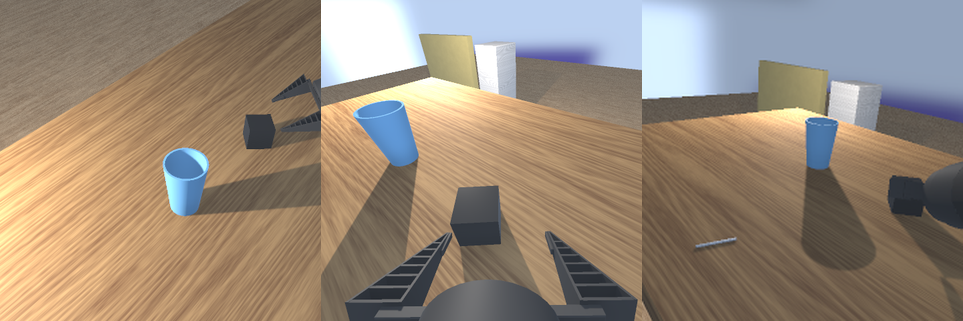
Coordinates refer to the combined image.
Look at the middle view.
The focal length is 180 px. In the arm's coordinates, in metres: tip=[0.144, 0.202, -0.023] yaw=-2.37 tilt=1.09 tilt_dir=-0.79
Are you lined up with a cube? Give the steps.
Cube: pixel (477, 216)
Spot straight below the gripper: (501, 254)
Offset right in the image ≈ -0.021 m
Offset up in the image ≈ 0.018 m
Image right, in the arm's axes = (cos(yaw), sin(yaw)) = (cos(-2.37), sin(-2.37)) = (-0.717, -0.697)
Image up, in the arm's axes = (-sin(yaw), cos(yaw)) = (0.697, -0.717)
Move = offset right × image right + offset up × image up = -0.021 × (-0.717, -0.697) + 0.018 × (0.697, -0.717) = (0.028, 0.002) m
New position = tip + move = (0.144, 0.202) + (0.028, 0.002) = (0.172, 0.204) m
Length of the move = √(0.028² + 0.002²) = 0.028 m
Lined up (within 0.02 m)? 0.028 ≥ 0.02, so no
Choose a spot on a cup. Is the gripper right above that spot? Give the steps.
Cup: pixel (389, 130)
Spot straight below the gripper: (501, 254)
Offset right in the image ≈ -0.165 m
Offset up in the image ≈ 0.148 m
Image right, in the arm's axes = (cos(yaw), sin(yaw)) = (cos(-2.37), sin(-2.37)) = (-0.717, -0.697)
Image up, in the arm's axes = (-sin(yaw), cos(yaw)) = (0.697, -0.717)
Move = offset right × image right + offset up × image up = -0.165 × (-0.717, -0.697) + 0.148 × (0.697, -0.717) = (0.221, 0.009) m
New position = tip + move = (0.144, 0.202) + (0.221, 0.009) = (0.365, 0.211) m
Length of the move = √(0.221² + 0.009²) = 0.221 m
Lined up (within 0.02 m)? 0.221 ≥ 0.02, so no
